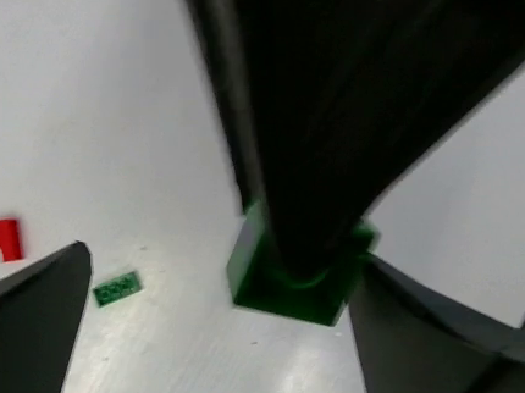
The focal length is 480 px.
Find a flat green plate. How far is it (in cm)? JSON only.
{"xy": [117, 288], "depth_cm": 35.8}
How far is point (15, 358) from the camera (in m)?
0.101
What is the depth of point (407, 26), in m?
0.090
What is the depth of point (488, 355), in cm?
6.9
